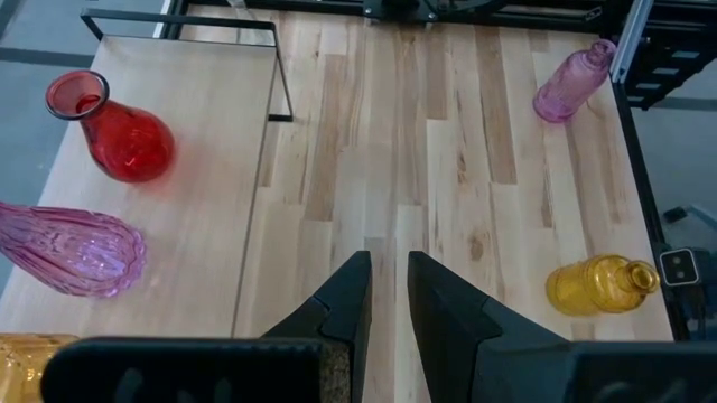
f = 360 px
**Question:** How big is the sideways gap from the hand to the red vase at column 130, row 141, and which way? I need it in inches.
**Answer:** left: 8.2

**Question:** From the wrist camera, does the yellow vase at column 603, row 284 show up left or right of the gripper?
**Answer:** right

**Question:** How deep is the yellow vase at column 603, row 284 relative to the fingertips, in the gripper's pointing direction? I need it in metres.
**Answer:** 0.239

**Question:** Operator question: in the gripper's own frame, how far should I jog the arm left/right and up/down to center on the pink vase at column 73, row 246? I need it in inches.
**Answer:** left: 8.7, down: 2.5

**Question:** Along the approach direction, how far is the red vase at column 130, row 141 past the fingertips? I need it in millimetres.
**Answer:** 213

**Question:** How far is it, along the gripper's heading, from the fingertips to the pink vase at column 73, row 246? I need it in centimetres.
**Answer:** 13.8

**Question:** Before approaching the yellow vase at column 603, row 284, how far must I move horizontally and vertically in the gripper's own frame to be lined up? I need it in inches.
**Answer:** right: 9.8, down: 6.2

